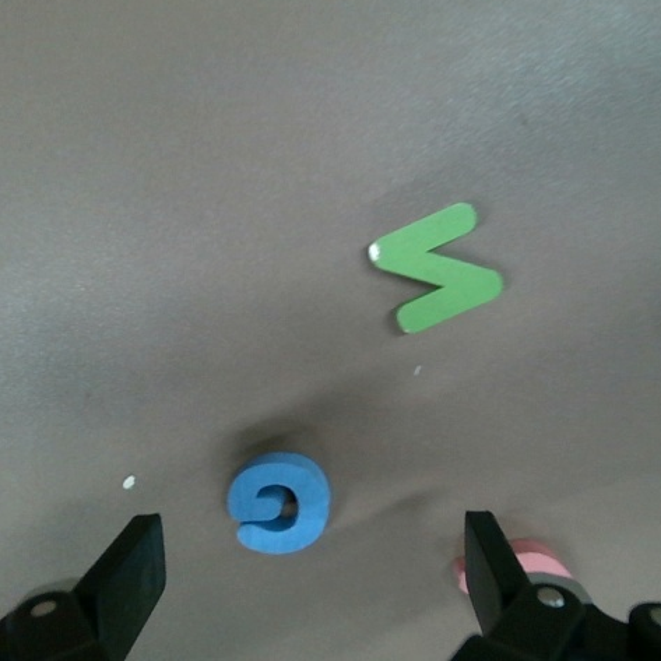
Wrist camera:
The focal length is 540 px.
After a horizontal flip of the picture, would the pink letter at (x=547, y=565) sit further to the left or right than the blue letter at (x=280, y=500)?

Left.

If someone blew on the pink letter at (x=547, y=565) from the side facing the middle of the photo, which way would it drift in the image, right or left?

Right.

